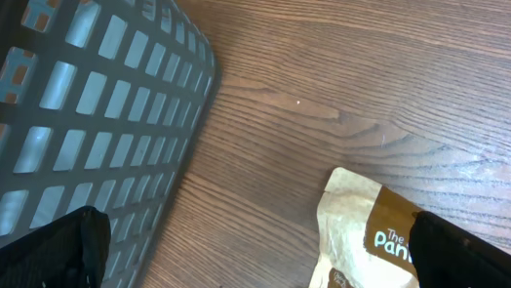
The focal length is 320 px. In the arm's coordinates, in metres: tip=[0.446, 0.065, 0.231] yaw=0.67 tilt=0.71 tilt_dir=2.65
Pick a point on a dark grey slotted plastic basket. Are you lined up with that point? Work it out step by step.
Dark grey slotted plastic basket: pixel (71, 113)
Going straight down, the gripper lands at: (327, 190)
Error right in the image ~ -0.123 m
Error up in the image ~ 0.048 m
Image right, in the arm's axes = (cos(yaw), sin(yaw)) = (cos(0.67), sin(0.67)) = (0.784, 0.621)
Image up, in the arm's axes = (-sin(yaw), cos(yaw)) = (-0.621, 0.784)
Move = error right * image right + error up * image up = -0.123 * (0.784, 0.621) + 0.048 * (-0.621, 0.784) = (-0.126, -0.039) m
Target = tip + move = (0.446, 0.065) + (-0.126, -0.039) = (0.320, 0.026) m
Length of the move = sqrt((-0.126)**2 + (-0.039)**2) = 0.132 m
Lined up (within 0.02 m)? 0.132 >= 0.02, so no
